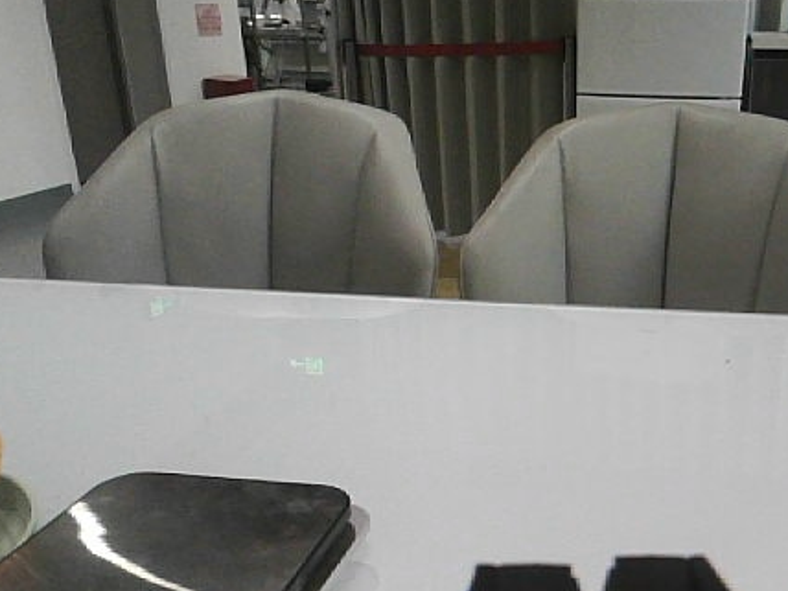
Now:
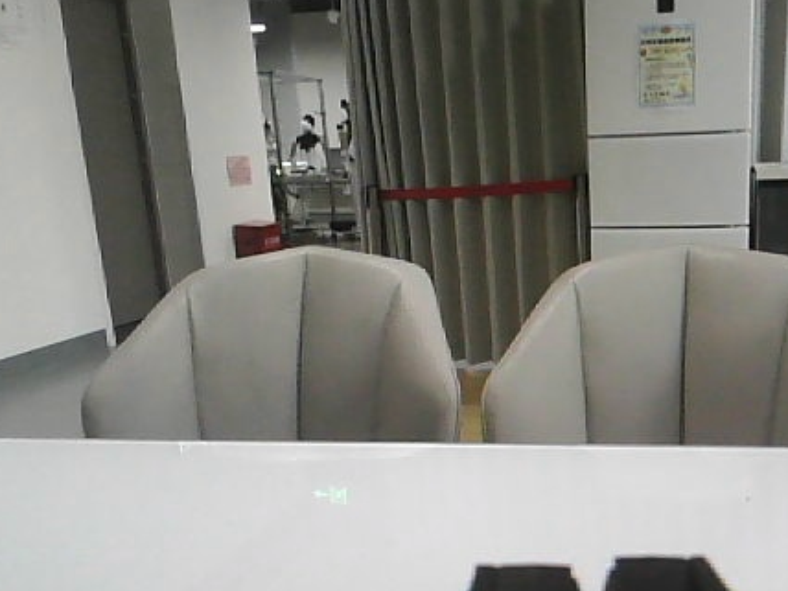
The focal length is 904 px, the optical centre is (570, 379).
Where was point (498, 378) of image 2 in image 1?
[477, 235]
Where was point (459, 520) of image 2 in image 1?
[433, 370]
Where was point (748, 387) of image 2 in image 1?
[733, 255]
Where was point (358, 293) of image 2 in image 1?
[331, 140]
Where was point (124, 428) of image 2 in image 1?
[86, 270]
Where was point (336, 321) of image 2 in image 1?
[308, 169]
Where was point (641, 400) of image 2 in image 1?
[623, 265]
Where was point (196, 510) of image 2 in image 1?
[161, 351]
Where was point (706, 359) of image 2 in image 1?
[691, 225]
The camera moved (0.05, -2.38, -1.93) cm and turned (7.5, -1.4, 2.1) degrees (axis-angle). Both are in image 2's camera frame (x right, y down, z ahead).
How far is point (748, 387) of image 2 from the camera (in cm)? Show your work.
Match in image 1: (733, 255)
Lens distortion: small
Corrected for the turn = (733, 255) rotated by (-7.5, 1.4, -2.1) degrees = (752, 368)
Shift in y = 368 - 387 = -19 px
Pixels from centre = 368 - 379 = -11 px
Depth = (focal length * move down - pixels from centre * move ahead) / shift = (904 * (-2.38) - (-11) * (-1.93)) / (-19) = (-2151.52 - 21.23) / (-19) = -2172.75 / (-19) = 114.4 cm
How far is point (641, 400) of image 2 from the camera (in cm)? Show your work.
Match in image 1: (623, 265)
Lens distortion: small
Corrected for the turn = (623, 265) rotated by (-7.5, 1.4, -2.1) degrees = (643, 382)
Shift in y = 382 - 400 = -18 px
Pixels from centre = 382 - 379 = 3 px
Depth = (focal length * move down - pixels from centre * move ahead) / shift = (904 * (-2.38) - 3 * (-1.93)) / (-18) = (-2151.52 - (-5.79)) / (-18) = -2145.73 / (-18) = 119.2 cm
